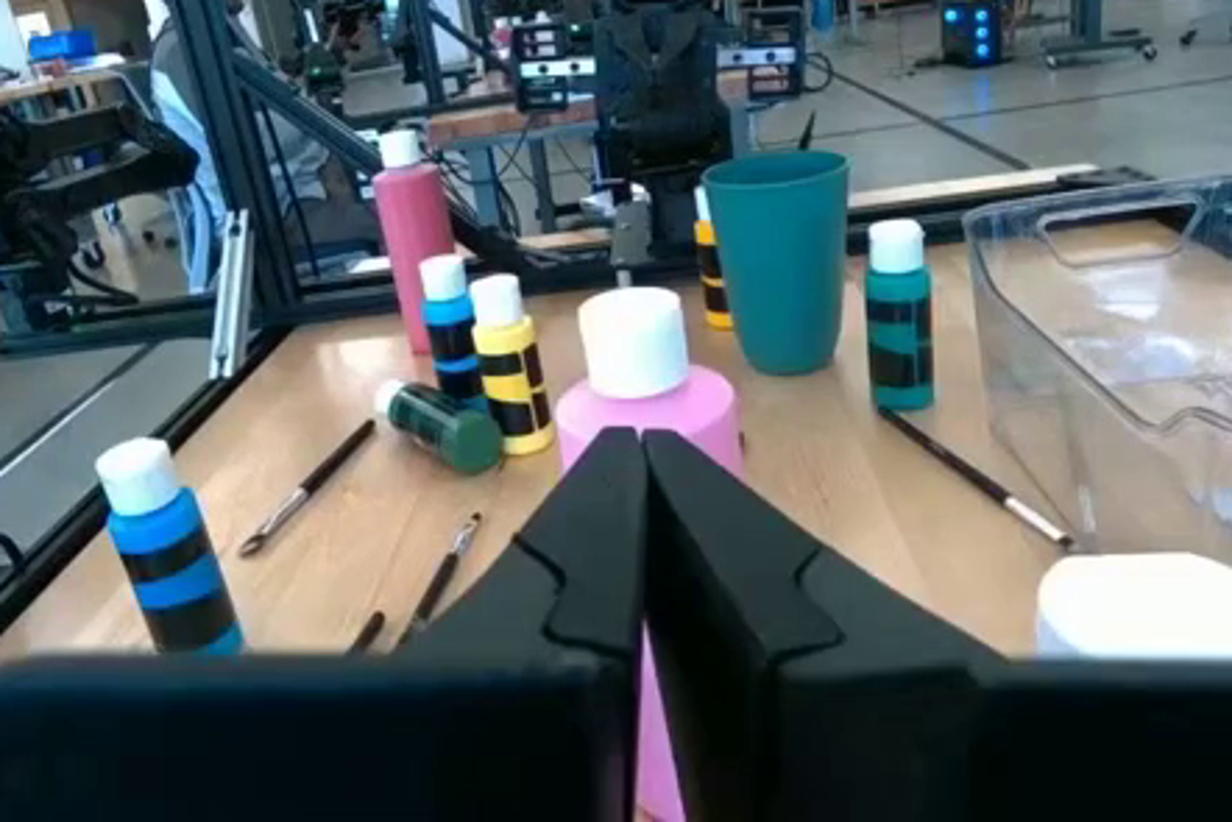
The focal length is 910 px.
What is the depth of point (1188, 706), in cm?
3.5
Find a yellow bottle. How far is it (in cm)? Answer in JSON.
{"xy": [514, 377], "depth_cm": 49.6}
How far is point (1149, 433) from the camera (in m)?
0.29
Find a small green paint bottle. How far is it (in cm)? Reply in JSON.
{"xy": [896, 280], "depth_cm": 47.0}
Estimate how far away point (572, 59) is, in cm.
61.7
